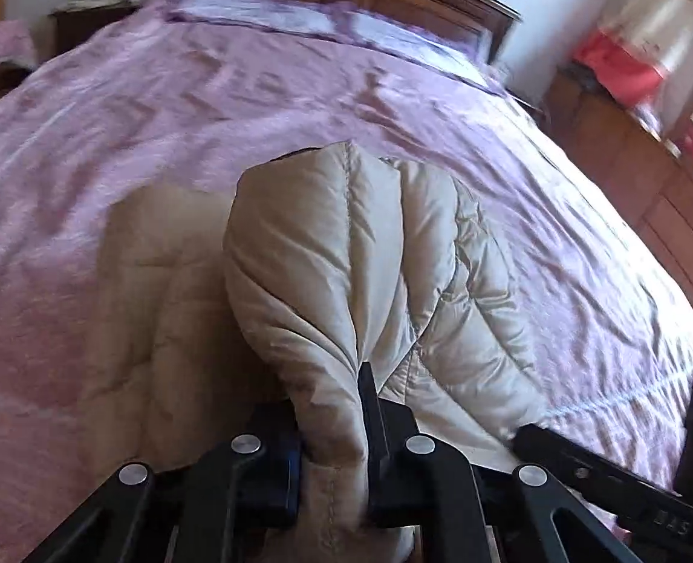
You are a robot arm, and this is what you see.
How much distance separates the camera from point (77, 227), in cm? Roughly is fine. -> 28 cm, roughly.
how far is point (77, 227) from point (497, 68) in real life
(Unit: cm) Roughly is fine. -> Somewhere around 226 cm.
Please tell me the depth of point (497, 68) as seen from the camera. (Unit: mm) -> That's 1788 mm.
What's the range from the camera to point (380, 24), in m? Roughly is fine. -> Close to 1.39 m.
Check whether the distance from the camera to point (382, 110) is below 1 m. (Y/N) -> Y
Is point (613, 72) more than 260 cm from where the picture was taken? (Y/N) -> N
